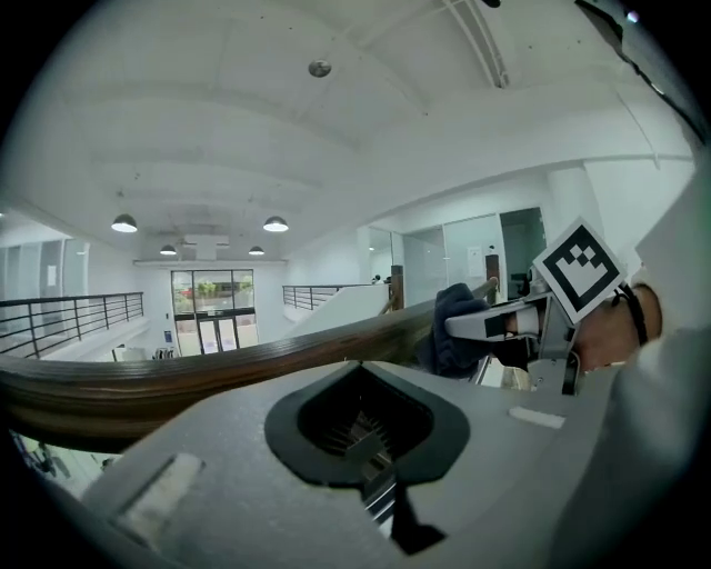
How far does the spot at pixel (326, 235) lie from the point of view of this shot, in meters? 3.9 meters
How far is the spot at pixel (301, 130) from the spot at pixel (387, 165), in meters? 1.6 meters
Depth of the spot at pixel (388, 241) from the viewer, in meters? 4.4 meters
1 meter: is the spot at pixel (499, 252) farther than that from the camera? yes
What's the range from the camera to the spot at pixel (213, 347), in meters? 5.4 meters
Camera distance of the spot at pixel (301, 130), in meters? 2.2 meters
Given the spot at pixel (228, 240) and the spot at pixel (387, 165), return the one closer to the camera. the spot at pixel (387, 165)
